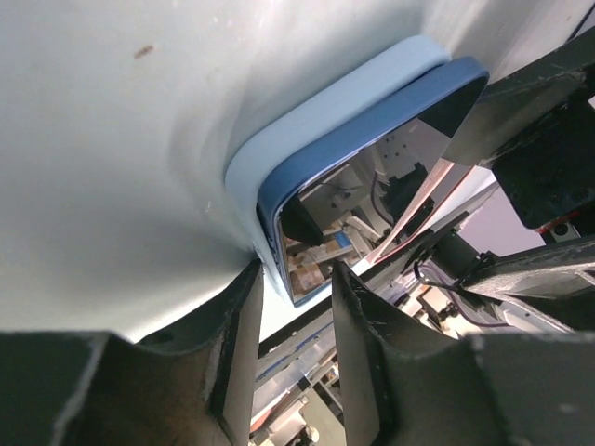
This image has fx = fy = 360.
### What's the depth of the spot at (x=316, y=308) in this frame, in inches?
13.7 inches

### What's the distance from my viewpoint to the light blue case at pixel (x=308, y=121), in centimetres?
9.3 centimetres

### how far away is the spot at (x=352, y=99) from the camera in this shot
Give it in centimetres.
9.6 centimetres

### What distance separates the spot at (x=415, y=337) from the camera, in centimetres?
7.2 centimetres

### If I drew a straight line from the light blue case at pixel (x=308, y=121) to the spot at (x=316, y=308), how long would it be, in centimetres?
27.7 centimetres

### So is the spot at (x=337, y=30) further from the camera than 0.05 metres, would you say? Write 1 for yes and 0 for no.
1

